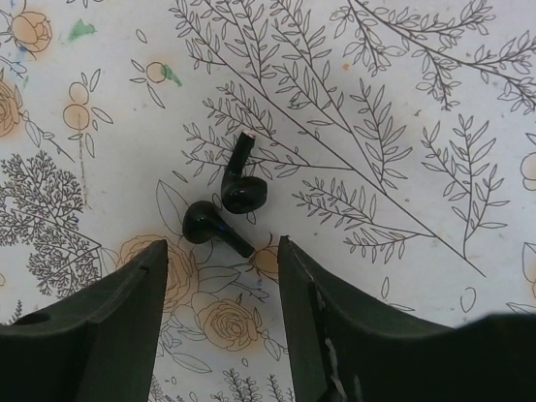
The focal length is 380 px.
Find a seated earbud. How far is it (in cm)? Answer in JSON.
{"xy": [243, 193], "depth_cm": 14.4}
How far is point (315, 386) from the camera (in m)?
0.088
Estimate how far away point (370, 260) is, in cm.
15.1
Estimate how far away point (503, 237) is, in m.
0.137
